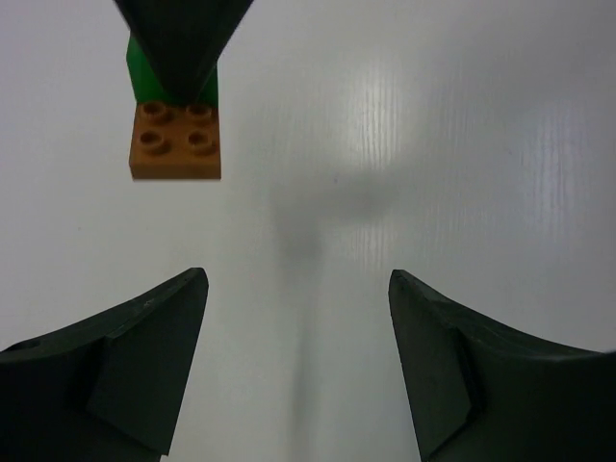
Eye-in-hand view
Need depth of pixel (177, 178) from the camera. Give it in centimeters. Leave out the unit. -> 13.5
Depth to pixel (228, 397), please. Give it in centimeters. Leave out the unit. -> 31.4
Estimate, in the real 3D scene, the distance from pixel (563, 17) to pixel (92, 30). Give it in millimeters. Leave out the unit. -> 445
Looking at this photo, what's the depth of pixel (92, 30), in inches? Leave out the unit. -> 15.5
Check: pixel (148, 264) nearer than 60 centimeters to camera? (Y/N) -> Y
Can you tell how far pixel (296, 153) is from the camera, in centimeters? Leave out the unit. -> 32.8
